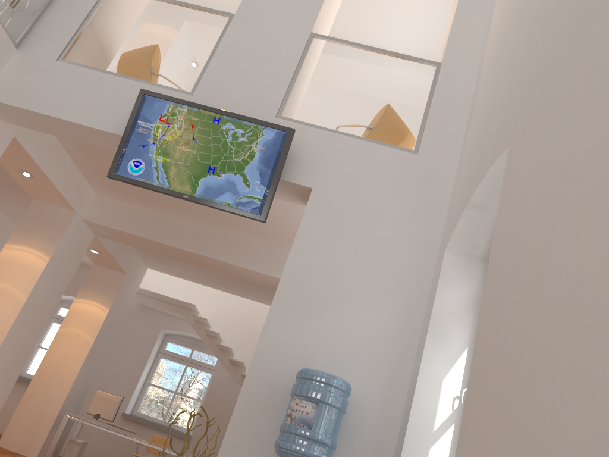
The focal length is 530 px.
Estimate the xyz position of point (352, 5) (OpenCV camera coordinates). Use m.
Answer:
(0.70, -3.22, 7.61)

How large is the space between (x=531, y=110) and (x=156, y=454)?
339 inches

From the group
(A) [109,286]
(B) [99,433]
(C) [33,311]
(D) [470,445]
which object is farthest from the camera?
(B) [99,433]

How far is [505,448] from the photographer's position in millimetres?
1540

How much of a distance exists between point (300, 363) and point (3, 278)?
177 inches

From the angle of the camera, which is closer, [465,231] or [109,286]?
[465,231]

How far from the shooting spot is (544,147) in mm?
2026

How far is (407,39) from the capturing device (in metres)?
7.85

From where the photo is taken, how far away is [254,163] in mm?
4316

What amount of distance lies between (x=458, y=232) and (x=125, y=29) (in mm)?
3806

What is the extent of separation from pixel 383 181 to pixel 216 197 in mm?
1401

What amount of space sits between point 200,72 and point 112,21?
1.16 m

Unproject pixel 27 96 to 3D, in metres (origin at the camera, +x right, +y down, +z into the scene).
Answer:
(-2.54, -1.21, 4.82)

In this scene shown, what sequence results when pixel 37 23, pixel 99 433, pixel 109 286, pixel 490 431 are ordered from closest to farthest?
pixel 490 431 → pixel 37 23 → pixel 109 286 → pixel 99 433

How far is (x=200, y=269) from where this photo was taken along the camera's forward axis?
8.70 metres

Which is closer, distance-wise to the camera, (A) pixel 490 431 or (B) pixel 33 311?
(A) pixel 490 431

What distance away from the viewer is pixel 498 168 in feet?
9.77

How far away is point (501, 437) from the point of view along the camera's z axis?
160 cm

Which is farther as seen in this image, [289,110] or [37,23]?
[37,23]

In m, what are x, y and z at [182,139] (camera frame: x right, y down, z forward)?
(-1.02, -0.74, 4.40)

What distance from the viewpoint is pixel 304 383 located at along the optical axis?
11.0 ft

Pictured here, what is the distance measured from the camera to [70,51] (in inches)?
200

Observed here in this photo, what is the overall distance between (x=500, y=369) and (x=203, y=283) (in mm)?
8002
